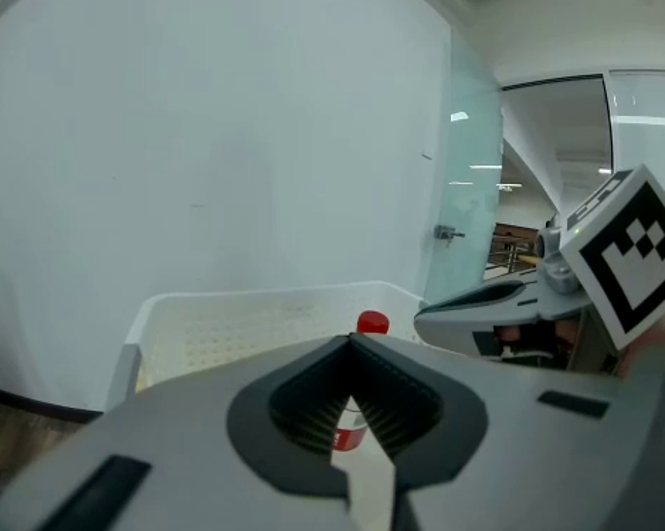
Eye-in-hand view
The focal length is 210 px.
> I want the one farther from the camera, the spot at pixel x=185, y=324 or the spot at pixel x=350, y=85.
The spot at pixel x=350, y=85.
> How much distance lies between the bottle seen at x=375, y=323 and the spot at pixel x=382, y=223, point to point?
842 mm.
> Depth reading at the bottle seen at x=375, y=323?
210 mm.
